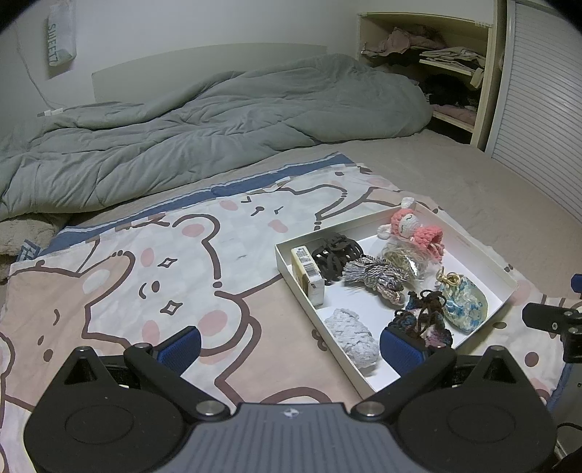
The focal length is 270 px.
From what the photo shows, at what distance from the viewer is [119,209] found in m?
0.612

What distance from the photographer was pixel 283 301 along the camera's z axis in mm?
392

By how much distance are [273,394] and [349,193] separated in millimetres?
472

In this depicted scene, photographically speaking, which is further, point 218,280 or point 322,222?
point 322,222

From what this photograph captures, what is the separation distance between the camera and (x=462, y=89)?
0.956 m

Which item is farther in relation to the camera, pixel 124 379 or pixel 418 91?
pixel 418 91

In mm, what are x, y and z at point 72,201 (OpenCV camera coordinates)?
(-562, -166, 520)

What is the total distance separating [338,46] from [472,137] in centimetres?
86.4

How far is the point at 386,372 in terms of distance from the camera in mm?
303

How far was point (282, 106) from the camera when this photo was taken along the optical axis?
807mm

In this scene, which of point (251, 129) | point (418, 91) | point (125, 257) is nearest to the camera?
point (125, 257)

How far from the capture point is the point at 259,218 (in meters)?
0.539

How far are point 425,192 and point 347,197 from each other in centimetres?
24.5

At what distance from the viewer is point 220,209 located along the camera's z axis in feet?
1.818

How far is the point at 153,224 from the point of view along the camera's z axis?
510mm

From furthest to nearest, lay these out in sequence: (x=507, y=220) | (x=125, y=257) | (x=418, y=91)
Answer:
1. (x=418, y=91)
2. (x=507, y=220)
3. (x=125, y=257)

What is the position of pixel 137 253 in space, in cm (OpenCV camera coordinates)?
(-28.8, -2.5, 45.6)

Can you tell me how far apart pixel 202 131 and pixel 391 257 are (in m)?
0.658

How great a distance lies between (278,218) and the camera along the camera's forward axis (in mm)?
539

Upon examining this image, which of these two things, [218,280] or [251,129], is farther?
[251,129]

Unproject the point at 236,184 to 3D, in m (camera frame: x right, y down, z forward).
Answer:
(-0.136, -0.206, 0.658)

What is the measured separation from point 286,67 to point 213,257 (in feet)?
3.151

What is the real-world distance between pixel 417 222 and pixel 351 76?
97.9 centimetres
